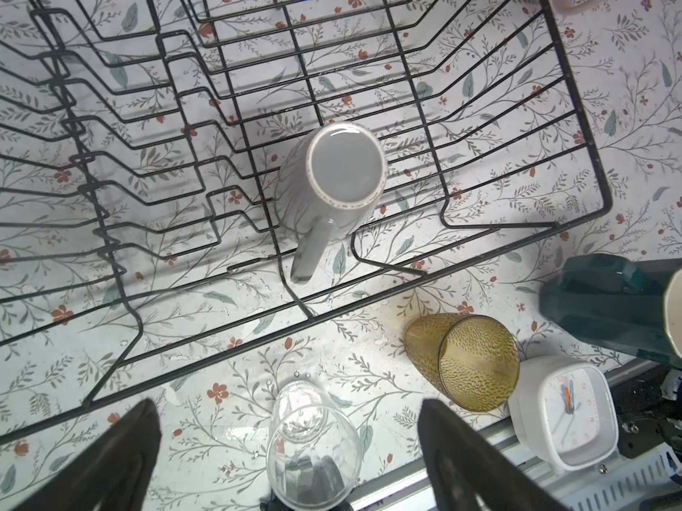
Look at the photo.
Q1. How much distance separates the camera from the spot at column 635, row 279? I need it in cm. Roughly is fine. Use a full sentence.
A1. The spot at column 635, row 279 appears at a camera distance of 27 cm.

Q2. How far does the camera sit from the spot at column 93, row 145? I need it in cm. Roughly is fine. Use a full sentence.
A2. Along the camera's viewing axis, the spot at column 93, row 145 is 24 cm out.

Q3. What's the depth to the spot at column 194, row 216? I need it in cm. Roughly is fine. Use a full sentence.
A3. The distance from the camera to the spot at column 194, row 216 is 27 cm.

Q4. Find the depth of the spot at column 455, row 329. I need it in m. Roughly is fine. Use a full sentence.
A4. The spot at column 455, row 329 has a depth from the camera of 0.25 m.

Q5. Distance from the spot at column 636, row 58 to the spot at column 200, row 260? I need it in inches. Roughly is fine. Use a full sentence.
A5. A string stretched from the spot at column 200, row 260 to the spot at column 636, row 58 would measure 22 in.

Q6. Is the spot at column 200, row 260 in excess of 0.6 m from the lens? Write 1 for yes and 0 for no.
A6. 0

